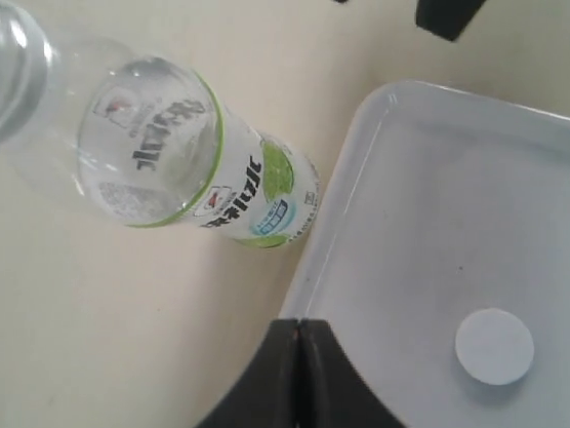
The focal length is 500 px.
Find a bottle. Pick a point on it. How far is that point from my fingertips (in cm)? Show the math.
Where the fingertips would meet: at (304, 358), depth ≈ 12.0 cm
Bottle: at (119, 130), depth ≈ 15.4 cm
Forward = object depth − fingertip depth = 15.4 − 12.0 = 3.4 cm
Right of the fingertips ≈ -5.6 cm
Down from the fingertips ≈ -6.0 cm
Straight-line distance = √(forward² + right² + down²) = √(3.4² + (-5.6)² + (-6.0)²) = 8.9 cm
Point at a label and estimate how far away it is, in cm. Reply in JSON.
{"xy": [167, 158], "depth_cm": 17.1}
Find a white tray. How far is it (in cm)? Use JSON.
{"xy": [467, 204], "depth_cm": 29.6}
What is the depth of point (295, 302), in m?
0.315
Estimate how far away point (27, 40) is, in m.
0.125
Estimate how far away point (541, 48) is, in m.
0.293
